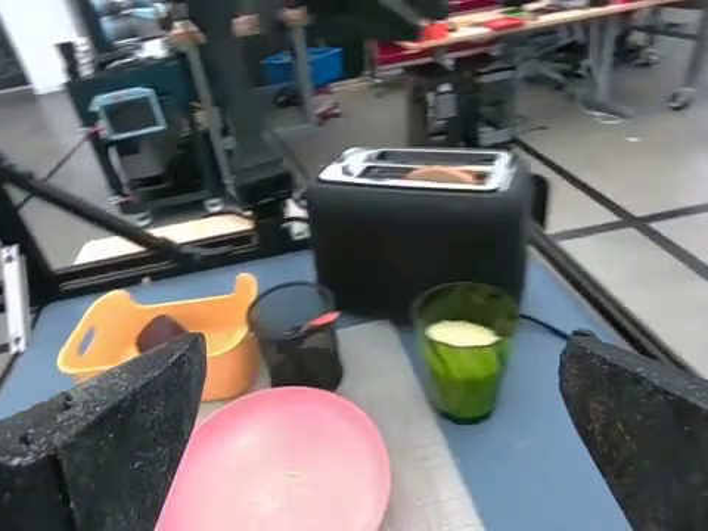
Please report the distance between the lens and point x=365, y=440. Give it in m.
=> 0.44 meters
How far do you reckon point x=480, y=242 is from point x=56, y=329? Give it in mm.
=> 602 millimeters
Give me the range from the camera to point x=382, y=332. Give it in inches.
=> 23 inches
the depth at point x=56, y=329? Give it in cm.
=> 67 centimeters
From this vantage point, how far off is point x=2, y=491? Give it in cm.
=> 5 centimeters
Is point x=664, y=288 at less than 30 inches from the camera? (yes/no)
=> No
